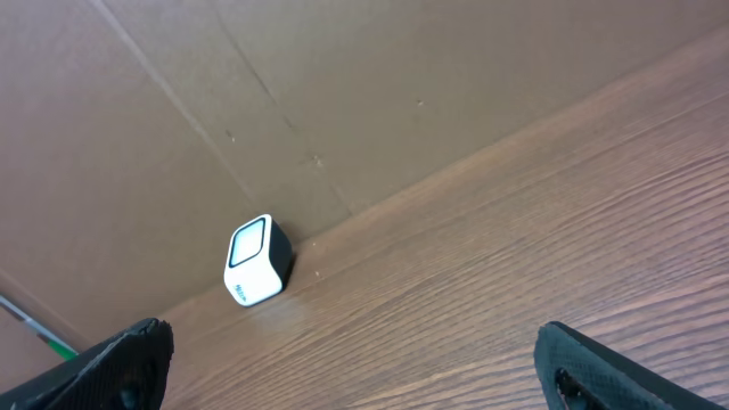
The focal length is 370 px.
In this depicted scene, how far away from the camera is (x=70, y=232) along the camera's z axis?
75.1cm

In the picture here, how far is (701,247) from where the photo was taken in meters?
0.266

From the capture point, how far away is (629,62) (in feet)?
1.712

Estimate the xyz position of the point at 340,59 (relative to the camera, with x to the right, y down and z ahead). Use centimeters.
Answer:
(-3.2, -21.5, 55.1)

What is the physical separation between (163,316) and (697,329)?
85.4 centimetres

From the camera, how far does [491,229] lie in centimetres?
41.7

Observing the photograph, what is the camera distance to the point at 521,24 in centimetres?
51.1

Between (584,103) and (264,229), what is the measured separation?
52.4cm

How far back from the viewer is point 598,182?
1.252ft

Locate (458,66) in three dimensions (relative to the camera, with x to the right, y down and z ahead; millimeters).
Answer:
(143, -202, 543)

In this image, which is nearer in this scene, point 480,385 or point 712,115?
point 480,385

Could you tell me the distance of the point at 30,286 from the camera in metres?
0.840

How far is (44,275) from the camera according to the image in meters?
0.817

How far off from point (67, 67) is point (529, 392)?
2.497ft

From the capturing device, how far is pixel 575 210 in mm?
366

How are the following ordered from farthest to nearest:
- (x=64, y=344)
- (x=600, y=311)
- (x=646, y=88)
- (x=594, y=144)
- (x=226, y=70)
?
(x=64, y=344), (x=226, y=70), (x=646, y=88), (x=594, y=144), (x=600, y=311)

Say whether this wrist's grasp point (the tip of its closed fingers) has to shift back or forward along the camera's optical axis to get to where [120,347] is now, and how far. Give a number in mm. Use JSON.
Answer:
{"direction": "back", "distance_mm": 22}

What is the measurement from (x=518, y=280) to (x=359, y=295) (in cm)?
19.2

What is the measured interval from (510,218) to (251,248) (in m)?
0.390

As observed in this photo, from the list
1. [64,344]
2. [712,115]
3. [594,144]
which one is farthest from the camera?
[64,344]

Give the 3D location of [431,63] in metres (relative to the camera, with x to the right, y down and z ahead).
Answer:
(0.103, -0.207, 0.543)

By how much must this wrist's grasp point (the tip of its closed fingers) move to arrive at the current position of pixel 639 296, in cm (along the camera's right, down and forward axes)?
(19.9, 3.2, 16.6)

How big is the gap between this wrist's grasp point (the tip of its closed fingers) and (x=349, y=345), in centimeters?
31.5

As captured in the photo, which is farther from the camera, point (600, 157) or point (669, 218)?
point (600, 157)

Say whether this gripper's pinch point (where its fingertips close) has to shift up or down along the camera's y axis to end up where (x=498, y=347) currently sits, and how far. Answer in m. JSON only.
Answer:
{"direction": "down", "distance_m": 0.079}

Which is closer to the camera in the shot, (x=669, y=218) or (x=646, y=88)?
(x=669, y=218)

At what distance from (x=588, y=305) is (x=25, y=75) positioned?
0.842m
